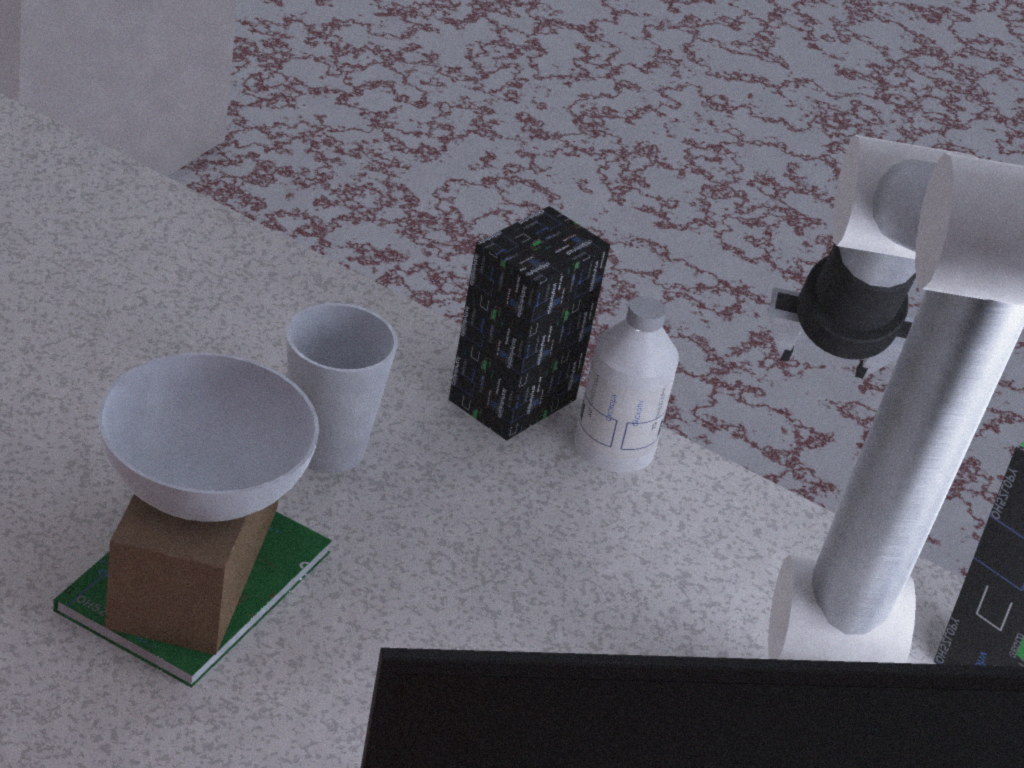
[request] Would the box located at <527, 321> be more than 3 m from the camera in this shot? Yes or no?
[reply] no
[request] Would the bowl located at <207, 434> be more than 4 m from the camera in this shot? Yes or no?
[reply] no
[request] Would the cup located at <340, 389> be more than 0.77 m from the camera in this shot? Yes or no?
[reply] yes
[request] Would the bottle located at <627, 390> be more than 4.2 m from the camera in this shot? Yes or no?
[reply] no
